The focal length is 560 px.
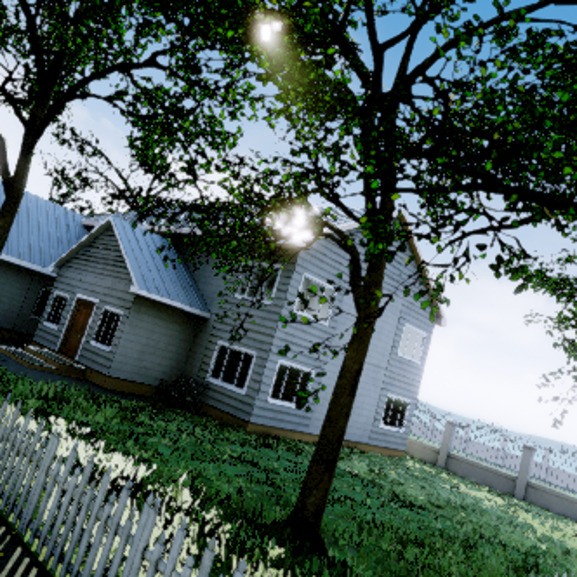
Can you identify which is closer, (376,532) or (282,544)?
(282,544)

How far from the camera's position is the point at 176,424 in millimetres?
15767

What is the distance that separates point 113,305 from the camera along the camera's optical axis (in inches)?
757

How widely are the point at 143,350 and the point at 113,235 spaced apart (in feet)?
15.4

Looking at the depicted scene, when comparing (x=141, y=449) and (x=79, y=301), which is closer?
(x=141, y=449)

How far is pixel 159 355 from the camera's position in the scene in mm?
19568

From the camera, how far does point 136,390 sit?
62.7 feet

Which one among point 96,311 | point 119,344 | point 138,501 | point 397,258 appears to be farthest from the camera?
point 397,258

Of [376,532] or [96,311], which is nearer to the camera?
[376,532]

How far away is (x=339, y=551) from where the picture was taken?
360 inches

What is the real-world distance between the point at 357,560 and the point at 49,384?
31.9ft

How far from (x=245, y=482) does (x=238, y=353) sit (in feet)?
25.5

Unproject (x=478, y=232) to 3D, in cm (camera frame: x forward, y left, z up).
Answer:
(604, -203, 63)

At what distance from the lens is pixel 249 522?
349 inches

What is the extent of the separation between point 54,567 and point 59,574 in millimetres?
125

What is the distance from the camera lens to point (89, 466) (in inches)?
234

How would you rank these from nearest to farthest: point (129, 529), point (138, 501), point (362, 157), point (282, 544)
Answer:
1. point (129, 529)
2. point (362, 157)
3. point (138, 501)
4. point (282, 544)

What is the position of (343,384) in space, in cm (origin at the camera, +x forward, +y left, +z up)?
(930, -86, -153)

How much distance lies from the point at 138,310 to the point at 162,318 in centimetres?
106

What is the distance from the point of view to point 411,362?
24694mm

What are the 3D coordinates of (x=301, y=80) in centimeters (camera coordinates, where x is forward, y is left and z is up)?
(652, -15, 253)

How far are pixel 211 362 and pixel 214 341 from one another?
0.73 meters

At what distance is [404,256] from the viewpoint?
76.4 ft
